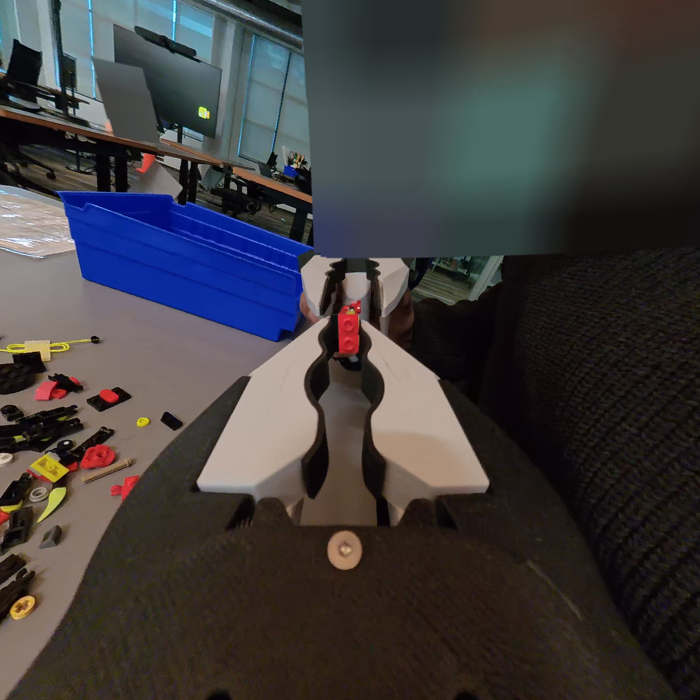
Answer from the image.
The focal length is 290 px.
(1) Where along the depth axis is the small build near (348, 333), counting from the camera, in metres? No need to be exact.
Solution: 0.12 m
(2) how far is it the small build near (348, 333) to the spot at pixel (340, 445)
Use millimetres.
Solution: 192 mm
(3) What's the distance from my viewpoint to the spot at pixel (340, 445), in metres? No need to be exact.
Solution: 0.29 m
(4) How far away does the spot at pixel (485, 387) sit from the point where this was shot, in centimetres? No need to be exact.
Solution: 27 cm
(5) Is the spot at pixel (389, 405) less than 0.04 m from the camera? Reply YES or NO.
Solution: NO
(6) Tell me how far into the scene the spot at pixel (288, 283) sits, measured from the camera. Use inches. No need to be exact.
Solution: 14 in
